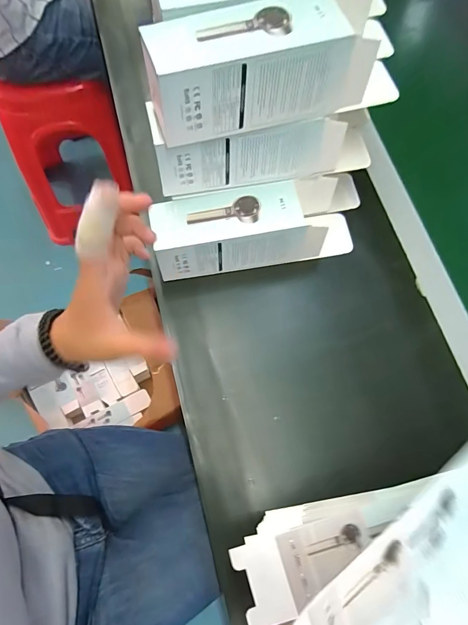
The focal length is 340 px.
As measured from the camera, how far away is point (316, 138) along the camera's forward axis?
0.378m

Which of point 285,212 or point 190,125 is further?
point 285,212

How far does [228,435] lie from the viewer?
340 mm

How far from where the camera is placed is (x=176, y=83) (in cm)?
29.4

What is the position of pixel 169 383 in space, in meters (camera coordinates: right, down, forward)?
(-0.194, 0.224, 0.992)

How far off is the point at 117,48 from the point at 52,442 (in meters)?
0.655

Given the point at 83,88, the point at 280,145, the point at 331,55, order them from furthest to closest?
the point at 83,88
the point at 280,145
the point at 331,55

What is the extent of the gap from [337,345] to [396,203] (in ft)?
0.517

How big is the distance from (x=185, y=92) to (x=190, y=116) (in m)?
0.018

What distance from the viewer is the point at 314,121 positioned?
363mm

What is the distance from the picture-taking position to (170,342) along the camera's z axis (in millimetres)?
254

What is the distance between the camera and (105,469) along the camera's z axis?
0.424 m

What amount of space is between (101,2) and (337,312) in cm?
64.6

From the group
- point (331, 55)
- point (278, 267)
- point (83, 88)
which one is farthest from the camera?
point (83, 88)

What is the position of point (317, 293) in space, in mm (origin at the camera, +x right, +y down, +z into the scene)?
(98, -16, 418)

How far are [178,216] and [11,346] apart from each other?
22.3 cm

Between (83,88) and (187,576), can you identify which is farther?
(83,88)

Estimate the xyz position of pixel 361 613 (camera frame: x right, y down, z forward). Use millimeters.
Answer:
(66, 156, 151)

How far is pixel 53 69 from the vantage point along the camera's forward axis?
3.033 ft

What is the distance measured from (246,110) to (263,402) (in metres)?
0.271

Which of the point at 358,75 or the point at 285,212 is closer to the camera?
the point at 358,75

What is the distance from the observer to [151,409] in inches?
37.98

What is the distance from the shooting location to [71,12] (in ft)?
2.909
